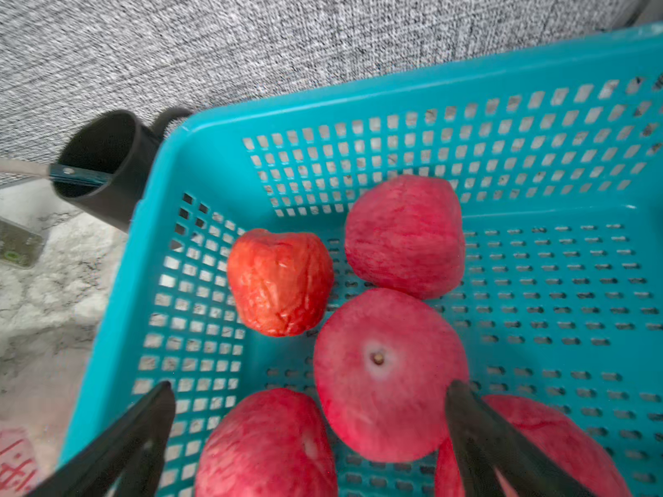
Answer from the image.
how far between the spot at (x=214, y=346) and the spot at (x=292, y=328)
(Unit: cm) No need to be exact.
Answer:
6 centimetres
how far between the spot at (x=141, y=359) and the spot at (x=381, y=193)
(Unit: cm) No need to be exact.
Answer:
16 centimetres
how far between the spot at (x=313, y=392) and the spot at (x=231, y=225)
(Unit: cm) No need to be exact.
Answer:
13 centimetres
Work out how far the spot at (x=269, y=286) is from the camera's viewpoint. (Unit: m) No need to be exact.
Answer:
0.16 metres
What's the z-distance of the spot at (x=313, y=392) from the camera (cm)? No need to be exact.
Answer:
20 centimetres
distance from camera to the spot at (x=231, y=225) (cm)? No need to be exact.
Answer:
22 centimetres
